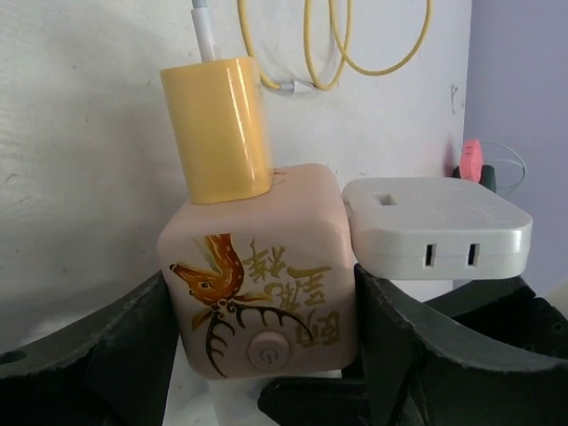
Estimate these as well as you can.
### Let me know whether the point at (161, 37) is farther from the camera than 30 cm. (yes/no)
No.

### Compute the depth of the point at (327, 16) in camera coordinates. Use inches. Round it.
11

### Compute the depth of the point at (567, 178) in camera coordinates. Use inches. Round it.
25

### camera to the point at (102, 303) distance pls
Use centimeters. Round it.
16

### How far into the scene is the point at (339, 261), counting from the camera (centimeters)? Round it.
12

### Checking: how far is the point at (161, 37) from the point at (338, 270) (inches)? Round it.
5

